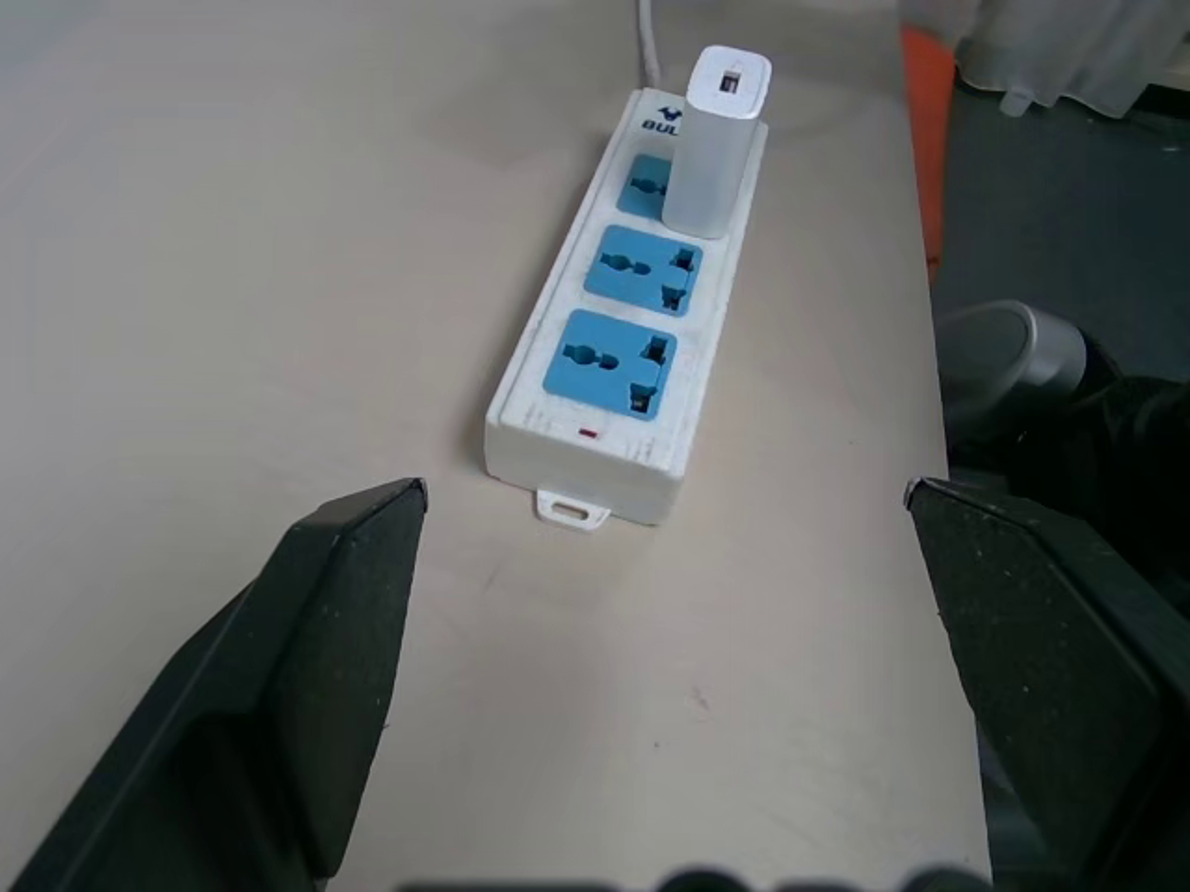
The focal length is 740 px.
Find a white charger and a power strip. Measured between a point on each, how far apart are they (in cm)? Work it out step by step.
White charger: at (729, 82), depth ≈ 21.3 cm
Power strip: at (597, 404), depth ≈ 20.1 cm
Offset across the image ≈ 10.3 cm
Depth offset = 21.3 - 20.1 = 1.2 cm
Straight-line distance = sqrt(offset across the image^2 + depth offset^2) = sqrt(10.3^2 + 1.2^2) = 10.4 cm
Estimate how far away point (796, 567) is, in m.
0.217
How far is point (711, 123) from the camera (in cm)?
20.9
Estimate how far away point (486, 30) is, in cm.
35.3
